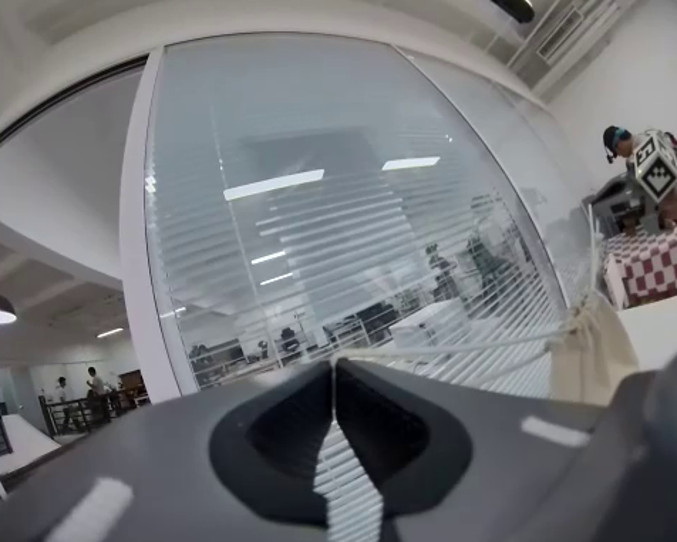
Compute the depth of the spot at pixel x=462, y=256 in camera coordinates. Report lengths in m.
0.494

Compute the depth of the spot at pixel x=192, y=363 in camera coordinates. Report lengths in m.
0.281

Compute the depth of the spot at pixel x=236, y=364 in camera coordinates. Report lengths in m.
0.304

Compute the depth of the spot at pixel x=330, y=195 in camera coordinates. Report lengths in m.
0.432

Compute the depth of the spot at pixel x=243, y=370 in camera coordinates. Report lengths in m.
0.305

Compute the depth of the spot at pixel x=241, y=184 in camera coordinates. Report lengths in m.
0.380

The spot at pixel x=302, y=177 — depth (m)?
0.423

